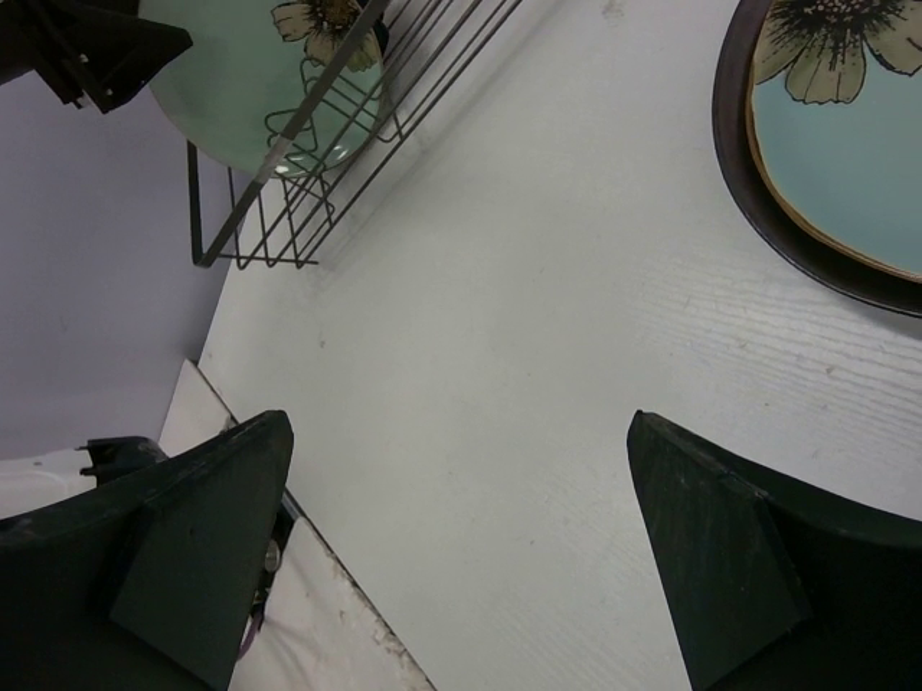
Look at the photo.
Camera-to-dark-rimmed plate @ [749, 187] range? 9.4 inches
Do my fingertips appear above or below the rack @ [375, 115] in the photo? below
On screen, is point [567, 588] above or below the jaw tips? below
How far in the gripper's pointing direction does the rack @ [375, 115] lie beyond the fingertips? 15.6 inches
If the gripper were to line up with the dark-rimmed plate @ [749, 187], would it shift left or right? right
